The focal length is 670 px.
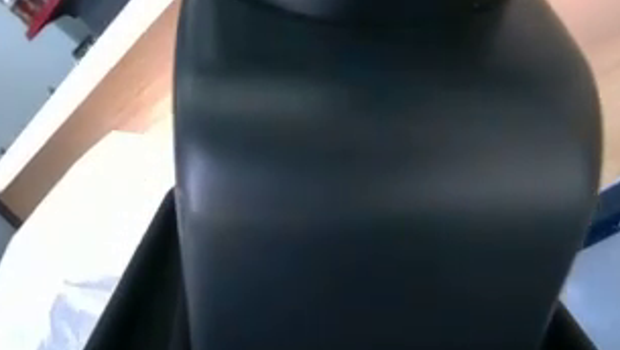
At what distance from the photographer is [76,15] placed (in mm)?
2352

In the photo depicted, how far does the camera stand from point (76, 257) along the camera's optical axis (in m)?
0.453

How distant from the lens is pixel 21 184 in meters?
0.653

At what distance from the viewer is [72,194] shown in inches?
16.56

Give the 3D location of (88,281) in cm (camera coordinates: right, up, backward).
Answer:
(-15.6, -7.5, -46.4)

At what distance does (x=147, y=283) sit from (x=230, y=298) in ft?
0.129

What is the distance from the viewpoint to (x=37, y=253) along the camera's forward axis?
44.7cm

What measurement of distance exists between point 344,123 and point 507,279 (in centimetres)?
2.1

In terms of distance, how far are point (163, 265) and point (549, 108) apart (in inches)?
2.45

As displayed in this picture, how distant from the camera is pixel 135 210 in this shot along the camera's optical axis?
0.418 m

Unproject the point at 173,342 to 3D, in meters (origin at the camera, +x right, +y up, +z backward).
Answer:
(-0.018, -0.022, -0.086)

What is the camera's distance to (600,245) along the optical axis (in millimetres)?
165

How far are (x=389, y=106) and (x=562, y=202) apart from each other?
0.64 inches

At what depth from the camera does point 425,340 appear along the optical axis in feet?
0.215

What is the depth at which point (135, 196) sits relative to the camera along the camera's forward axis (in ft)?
1.335

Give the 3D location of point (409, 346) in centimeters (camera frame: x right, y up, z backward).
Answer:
(1.0, -1.7, -6.6)

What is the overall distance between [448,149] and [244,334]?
0.026 meters
